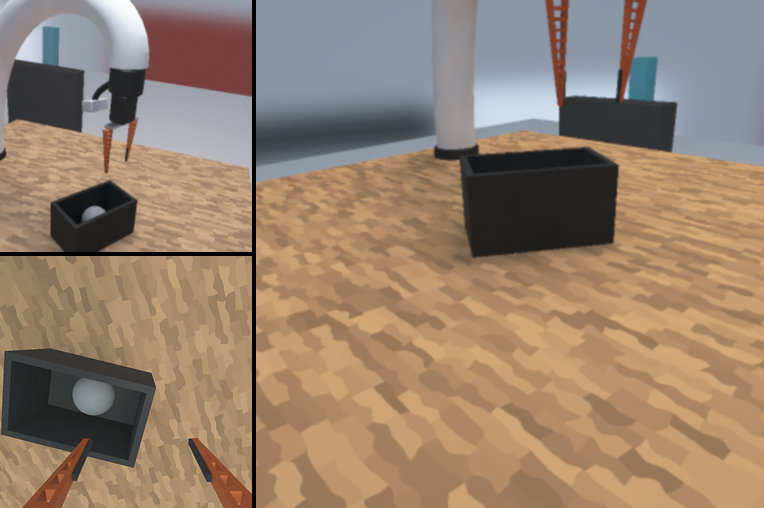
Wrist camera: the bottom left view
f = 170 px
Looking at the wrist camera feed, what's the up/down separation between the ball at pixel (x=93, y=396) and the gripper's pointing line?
Approximately 0.2 inches up.
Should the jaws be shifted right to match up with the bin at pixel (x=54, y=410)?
nope
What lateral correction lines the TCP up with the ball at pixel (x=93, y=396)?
Around 2.1 inches left.
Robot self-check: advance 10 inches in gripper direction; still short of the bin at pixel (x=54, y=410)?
nope
